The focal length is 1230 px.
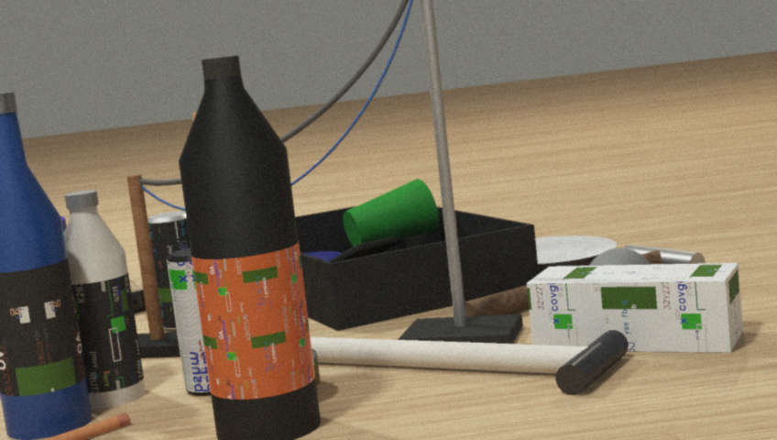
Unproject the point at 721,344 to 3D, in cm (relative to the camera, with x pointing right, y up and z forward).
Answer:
(29.8, -11.1, 110.0)

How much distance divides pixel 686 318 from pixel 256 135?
429 mm

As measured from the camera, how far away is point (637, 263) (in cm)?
123.1

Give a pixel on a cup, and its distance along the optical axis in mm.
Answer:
[393,214], 1573 mm

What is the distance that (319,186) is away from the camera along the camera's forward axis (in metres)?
2.650

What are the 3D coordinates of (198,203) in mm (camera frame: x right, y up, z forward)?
(-150, 13, 968)

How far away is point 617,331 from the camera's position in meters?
1.115

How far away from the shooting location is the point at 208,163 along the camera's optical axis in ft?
3.137

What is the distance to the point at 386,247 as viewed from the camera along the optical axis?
5.111 feet

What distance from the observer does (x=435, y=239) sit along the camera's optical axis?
1670mm

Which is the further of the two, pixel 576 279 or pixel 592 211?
pixel 592 211

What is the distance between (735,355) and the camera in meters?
1.090

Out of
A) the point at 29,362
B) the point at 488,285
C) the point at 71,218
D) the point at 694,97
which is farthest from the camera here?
the point at 694,97

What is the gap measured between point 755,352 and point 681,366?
2.84 inches

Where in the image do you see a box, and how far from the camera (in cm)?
(639, 306), 112.5 cm

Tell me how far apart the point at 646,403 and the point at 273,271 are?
31.7 cm

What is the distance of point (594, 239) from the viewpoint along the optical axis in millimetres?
1629

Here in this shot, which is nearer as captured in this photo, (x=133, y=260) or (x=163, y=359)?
(x=163, y=359)

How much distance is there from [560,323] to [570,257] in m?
0.428
